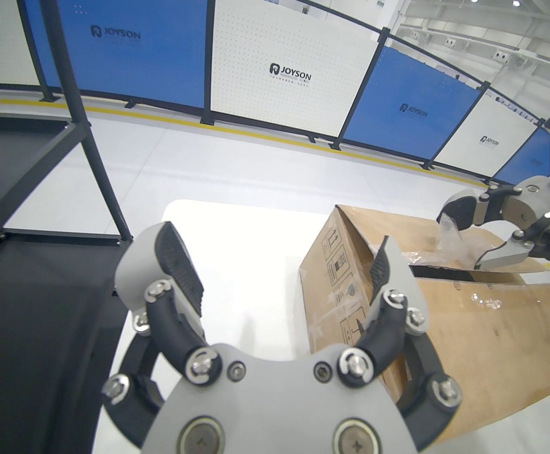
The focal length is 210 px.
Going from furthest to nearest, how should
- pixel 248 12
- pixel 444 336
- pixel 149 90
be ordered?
pixel 149 90
pixel 248 12
pixel 444 336

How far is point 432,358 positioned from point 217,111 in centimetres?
241.3

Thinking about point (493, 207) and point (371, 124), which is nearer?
point (493, 207)

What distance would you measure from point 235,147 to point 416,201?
1880mm

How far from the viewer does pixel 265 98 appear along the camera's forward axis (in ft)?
6.568

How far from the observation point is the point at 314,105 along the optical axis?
2.116 m

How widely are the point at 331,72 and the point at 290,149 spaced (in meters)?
0.800

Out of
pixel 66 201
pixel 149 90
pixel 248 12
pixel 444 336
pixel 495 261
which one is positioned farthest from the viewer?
pixel 149 90

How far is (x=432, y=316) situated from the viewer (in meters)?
0.165

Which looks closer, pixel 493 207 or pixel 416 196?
pixel 493 207

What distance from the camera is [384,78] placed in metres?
1.974

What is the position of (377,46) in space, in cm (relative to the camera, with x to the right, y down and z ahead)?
(88.6, -165.8, 176.8)

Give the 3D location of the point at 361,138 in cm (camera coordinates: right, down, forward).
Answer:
(98.1, -107.1, 245.4)

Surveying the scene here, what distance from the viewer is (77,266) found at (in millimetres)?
506

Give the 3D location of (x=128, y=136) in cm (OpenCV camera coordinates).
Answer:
(-123.3, -73.2, 159.9)

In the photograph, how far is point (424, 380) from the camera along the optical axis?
2.51 inches

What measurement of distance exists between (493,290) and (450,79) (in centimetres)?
291.2

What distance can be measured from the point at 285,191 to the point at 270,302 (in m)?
1.348

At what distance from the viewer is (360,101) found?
2.134 m

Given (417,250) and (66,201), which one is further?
(66,201)

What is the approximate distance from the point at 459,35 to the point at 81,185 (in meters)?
5.281

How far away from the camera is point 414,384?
67 millimetres

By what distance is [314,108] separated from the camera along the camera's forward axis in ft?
7.006
